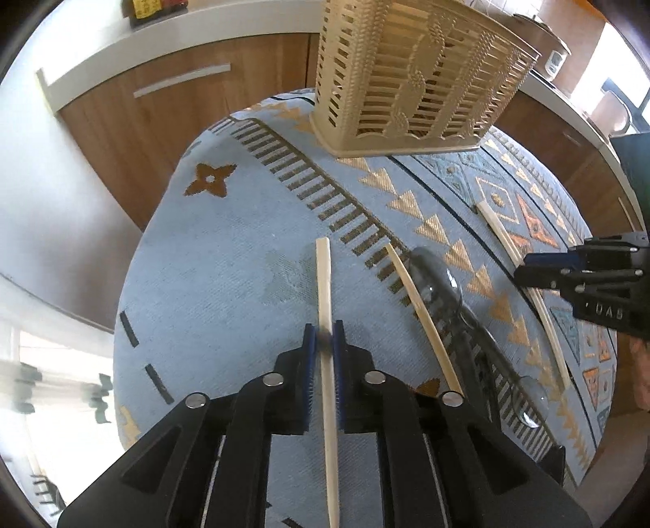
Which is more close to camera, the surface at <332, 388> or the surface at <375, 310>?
The surface at <332, 388>.
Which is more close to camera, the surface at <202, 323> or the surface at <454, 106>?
The surface at <202, 323>.
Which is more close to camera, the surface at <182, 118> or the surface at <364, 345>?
The surface at <364, 345>.
